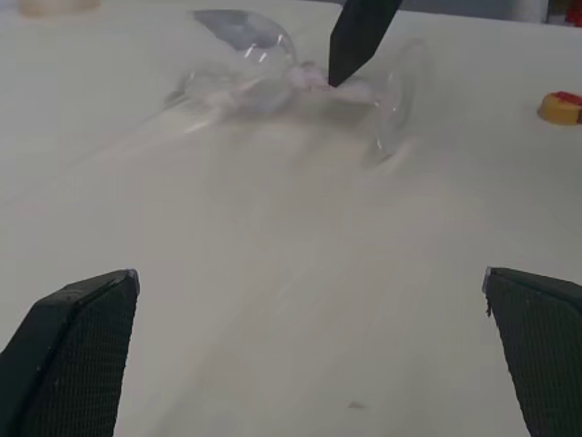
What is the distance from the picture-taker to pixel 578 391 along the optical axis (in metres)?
0.074

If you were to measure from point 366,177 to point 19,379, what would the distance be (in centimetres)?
27.3

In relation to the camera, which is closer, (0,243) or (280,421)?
(280,421)

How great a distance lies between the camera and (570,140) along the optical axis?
357 millimetres

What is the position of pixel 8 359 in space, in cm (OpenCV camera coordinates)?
(-3.6, 1.8, 6.4)

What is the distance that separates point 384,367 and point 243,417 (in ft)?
0.186

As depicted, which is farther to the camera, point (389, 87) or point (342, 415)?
point (389, 87)

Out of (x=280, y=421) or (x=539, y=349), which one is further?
(x=280, y=421)

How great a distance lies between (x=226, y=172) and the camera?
12.85 inches

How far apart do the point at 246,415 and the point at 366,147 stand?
0.701ft

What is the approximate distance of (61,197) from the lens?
1.009ft

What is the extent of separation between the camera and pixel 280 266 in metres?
0.252

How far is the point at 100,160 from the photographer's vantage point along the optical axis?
0.344 m

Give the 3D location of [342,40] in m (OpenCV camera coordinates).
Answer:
(0.029, -0.102, 0.304)

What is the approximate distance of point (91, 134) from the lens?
1.234 ft

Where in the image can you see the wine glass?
(283, 79)

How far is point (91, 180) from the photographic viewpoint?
323mm

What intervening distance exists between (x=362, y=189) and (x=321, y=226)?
44mm
